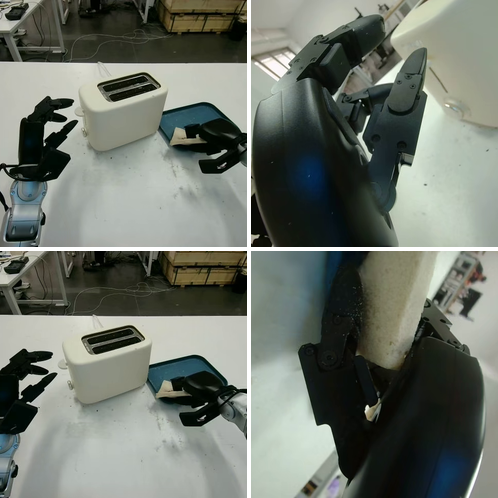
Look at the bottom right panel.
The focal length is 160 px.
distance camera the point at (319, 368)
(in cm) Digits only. 8
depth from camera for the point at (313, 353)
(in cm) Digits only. 8
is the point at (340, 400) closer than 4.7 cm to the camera No.
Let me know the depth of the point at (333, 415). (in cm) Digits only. 8
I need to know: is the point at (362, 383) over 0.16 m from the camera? No.
